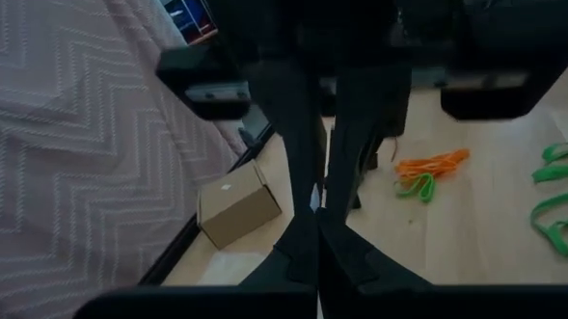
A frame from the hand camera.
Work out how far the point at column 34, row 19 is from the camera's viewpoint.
roughly 93.9 centimetres
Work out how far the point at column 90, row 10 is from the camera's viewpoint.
roughly 107.7 centimetres
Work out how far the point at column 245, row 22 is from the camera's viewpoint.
roughly 13.0 centimetres
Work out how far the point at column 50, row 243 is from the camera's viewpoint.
roughly 84.4 centimetres
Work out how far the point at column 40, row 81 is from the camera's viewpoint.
roughly 91.3 centimetres
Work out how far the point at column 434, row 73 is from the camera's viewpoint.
roughly 13.2 centimetres
